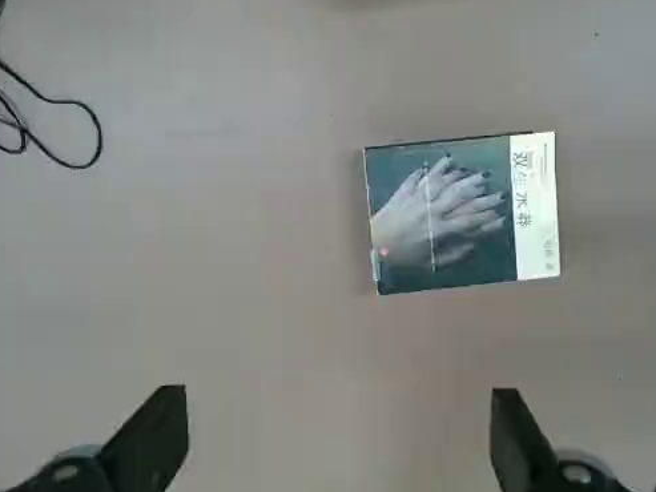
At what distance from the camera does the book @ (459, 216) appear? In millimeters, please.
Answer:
around 564 millimeters
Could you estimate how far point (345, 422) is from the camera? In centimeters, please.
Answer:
around 65.4 centimeters
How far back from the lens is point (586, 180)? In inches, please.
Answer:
around 22.1 inches
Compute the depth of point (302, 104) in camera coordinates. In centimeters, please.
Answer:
around 57.5 centimeters
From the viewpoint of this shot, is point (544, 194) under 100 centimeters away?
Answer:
yes
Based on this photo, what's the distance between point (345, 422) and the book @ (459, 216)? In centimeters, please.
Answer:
around 29.7 centimeters
